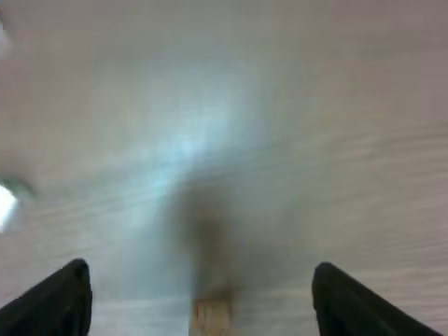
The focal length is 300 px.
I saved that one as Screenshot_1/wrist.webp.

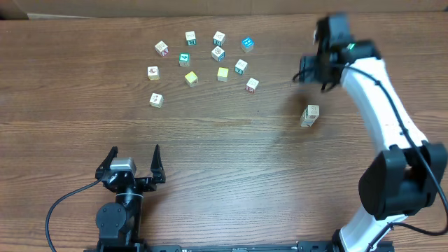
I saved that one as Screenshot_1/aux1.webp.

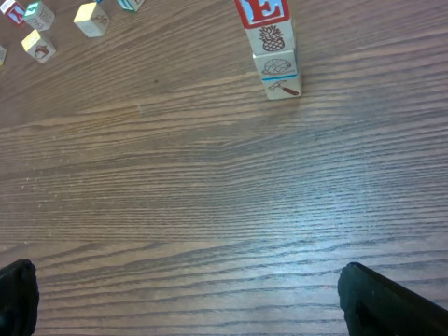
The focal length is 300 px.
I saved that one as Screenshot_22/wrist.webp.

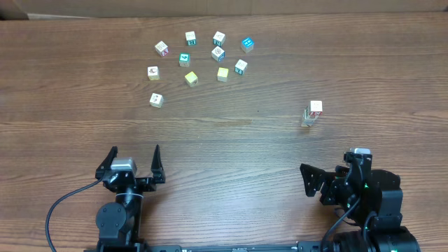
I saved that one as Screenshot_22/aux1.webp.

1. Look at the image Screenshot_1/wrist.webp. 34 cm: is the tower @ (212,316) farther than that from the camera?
Nope.
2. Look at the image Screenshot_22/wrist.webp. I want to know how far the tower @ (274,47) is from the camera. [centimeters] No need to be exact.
22 cm.
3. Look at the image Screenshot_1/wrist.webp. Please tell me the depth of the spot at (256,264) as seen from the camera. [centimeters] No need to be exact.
26 cm.
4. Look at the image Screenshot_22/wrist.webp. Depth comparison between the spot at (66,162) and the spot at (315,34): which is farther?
The spot at (66,162).
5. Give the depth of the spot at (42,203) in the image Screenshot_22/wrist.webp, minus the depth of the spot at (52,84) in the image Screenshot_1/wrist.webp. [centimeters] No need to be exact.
8 cm.
